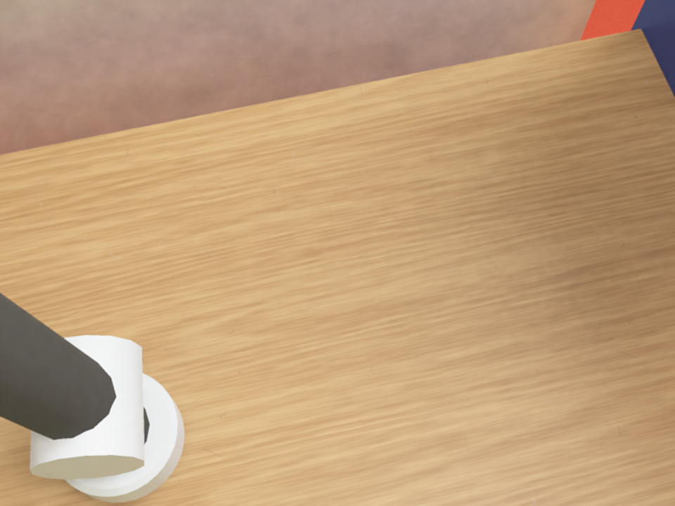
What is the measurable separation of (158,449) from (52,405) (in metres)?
0.140

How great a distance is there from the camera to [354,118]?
69.5cm

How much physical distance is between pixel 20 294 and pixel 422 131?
0.344m

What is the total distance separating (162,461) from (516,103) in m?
0.405

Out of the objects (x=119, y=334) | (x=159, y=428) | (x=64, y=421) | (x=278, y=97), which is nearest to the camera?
(x=64, y=421)

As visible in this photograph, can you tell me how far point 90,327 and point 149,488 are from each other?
0.439ft

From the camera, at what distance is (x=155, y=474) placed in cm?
54.2

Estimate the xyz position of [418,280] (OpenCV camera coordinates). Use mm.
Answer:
(62, 21, 633)

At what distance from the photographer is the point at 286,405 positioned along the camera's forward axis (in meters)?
0.593

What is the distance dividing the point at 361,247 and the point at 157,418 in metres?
0.202

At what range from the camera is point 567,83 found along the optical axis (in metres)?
0.709

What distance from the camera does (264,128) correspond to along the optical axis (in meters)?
0.691

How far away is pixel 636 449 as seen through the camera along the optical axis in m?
0.579

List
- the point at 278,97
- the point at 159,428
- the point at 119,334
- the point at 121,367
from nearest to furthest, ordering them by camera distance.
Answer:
the point at 121,367 < the point at 159,428 < the point at 119,334 < the point at 278,97

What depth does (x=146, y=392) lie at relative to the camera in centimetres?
56.2

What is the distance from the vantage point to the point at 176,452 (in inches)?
22.04

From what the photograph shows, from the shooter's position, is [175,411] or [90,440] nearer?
[90,440]

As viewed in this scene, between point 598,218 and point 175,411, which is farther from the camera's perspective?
point 598,218

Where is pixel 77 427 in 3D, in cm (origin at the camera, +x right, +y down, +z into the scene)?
(-14.2, 9.5, 45.4)

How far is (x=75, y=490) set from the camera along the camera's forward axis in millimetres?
569

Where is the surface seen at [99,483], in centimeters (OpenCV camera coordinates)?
(-15.4, 14.9, 53.7)

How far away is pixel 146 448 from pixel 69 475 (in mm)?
59
